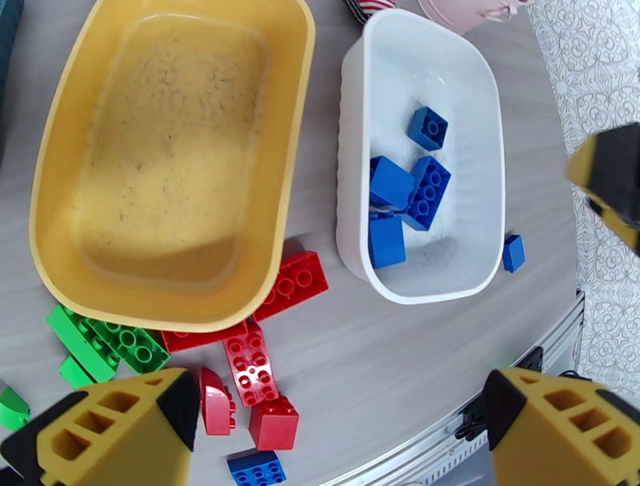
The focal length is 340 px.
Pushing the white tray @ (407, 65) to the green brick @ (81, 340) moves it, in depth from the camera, closer
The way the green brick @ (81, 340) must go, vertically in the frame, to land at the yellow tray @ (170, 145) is up.
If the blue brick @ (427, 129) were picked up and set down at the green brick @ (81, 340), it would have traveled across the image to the left.
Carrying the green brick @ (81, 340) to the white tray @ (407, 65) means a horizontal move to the right in the frame.
